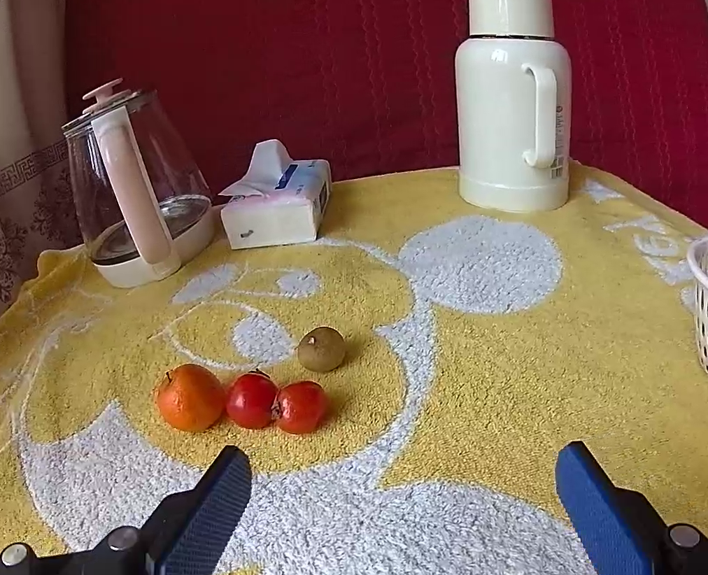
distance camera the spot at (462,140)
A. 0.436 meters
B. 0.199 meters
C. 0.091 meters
A
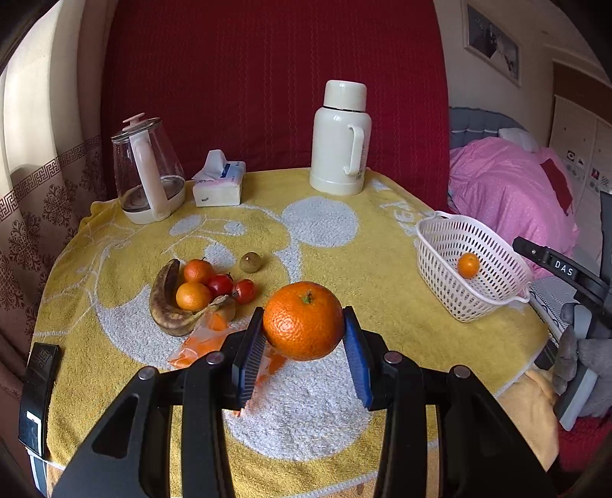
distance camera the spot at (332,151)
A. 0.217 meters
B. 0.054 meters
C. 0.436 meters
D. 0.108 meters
C
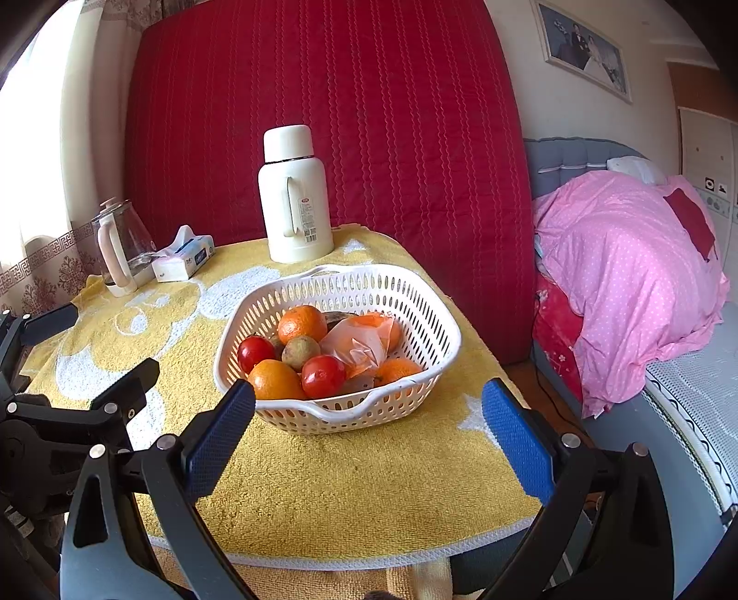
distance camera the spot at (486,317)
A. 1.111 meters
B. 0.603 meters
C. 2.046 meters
A
